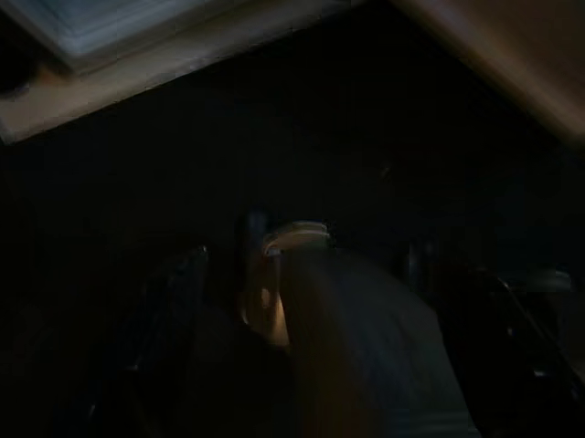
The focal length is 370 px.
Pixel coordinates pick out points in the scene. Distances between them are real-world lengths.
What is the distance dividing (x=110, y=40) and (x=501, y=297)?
2.049 feet

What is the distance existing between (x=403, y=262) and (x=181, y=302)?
668mm

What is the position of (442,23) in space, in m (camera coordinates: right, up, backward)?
(0.253, 0.329, -0.633)

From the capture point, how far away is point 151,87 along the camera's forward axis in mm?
620

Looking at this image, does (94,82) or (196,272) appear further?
(94,82)

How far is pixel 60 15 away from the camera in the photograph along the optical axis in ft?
1.600

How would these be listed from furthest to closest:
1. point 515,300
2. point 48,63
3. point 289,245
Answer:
point 48,63
point 289,245
point 515,300

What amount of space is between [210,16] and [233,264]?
0.408 metres

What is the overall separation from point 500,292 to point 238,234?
0.575 metres

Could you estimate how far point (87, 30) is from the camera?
52.4cm

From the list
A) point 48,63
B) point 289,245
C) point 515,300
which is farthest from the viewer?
point 48,63

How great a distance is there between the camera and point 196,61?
2.082 ft

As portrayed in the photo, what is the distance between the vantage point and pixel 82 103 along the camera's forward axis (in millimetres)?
601

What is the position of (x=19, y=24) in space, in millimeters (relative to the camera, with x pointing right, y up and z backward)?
(-319, 222, -432)

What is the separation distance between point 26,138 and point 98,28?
0.703 ft

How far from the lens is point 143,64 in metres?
0.617

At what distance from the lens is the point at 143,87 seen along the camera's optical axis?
24.35 inches

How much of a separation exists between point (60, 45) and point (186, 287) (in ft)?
1.882

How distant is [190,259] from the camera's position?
0.095 m

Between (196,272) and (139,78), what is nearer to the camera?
(196,272)

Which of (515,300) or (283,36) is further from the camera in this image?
(283,36)

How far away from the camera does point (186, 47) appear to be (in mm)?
629

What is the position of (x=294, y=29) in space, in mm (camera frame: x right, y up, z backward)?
(0, 334, -666)
